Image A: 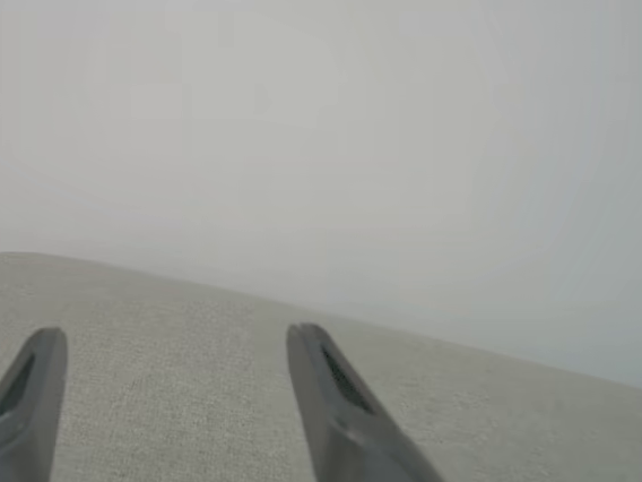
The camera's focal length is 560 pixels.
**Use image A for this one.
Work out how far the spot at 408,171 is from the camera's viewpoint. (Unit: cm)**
57.5

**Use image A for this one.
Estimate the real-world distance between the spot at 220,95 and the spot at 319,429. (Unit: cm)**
51.0

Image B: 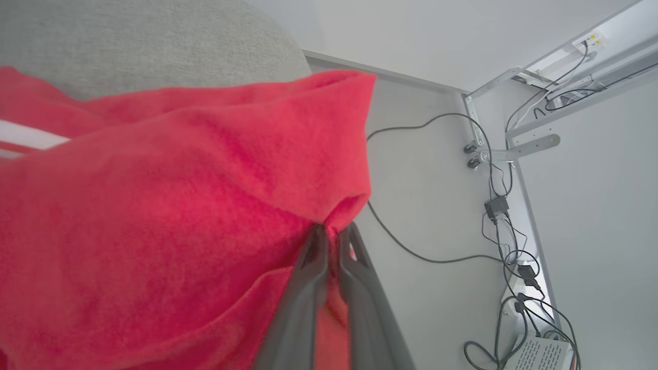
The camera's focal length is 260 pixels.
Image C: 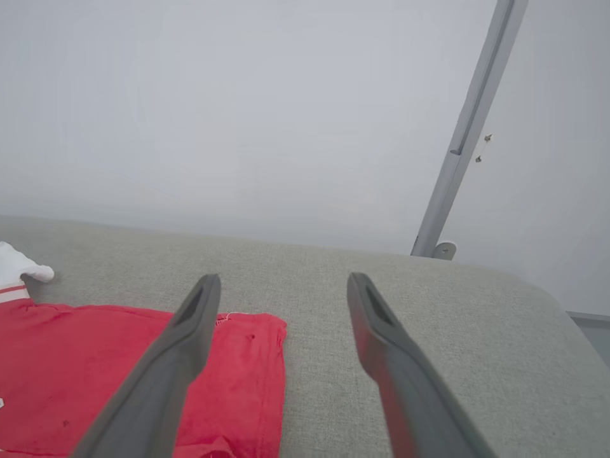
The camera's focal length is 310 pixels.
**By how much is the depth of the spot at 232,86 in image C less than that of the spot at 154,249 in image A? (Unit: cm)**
12.3

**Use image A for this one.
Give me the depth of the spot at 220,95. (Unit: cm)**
55.3

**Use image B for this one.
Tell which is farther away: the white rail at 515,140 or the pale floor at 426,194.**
white rail

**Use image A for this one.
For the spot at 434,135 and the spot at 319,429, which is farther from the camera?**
spot at 434,135

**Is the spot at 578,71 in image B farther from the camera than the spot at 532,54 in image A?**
yes

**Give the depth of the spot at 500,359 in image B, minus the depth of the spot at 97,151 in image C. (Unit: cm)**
17.3

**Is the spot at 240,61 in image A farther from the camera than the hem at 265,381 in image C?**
yes

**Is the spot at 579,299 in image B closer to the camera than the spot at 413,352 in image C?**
no

